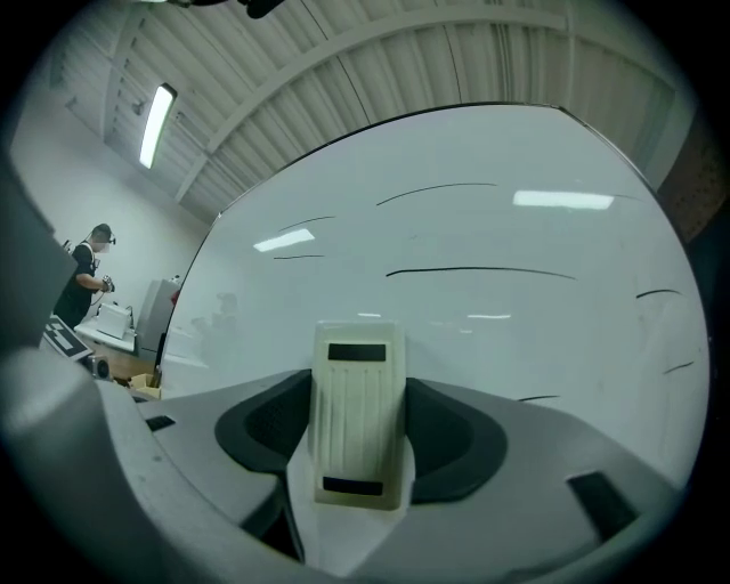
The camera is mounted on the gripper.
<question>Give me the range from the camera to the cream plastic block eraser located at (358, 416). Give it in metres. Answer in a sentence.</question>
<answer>It's 0.089 meters away.</answer>
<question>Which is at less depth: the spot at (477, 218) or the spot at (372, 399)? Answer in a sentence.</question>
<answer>The spot at (372, 399) is closer to the camera.</answer>
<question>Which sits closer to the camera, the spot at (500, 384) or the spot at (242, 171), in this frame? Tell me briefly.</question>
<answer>The spot at (500, 384), I think.</answer>
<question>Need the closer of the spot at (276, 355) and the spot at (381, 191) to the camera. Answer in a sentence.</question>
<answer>The nearer one is the spot at (276, 355).</answer>
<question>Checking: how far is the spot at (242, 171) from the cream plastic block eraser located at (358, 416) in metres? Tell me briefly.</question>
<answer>Around 2.315 meters.</answer>
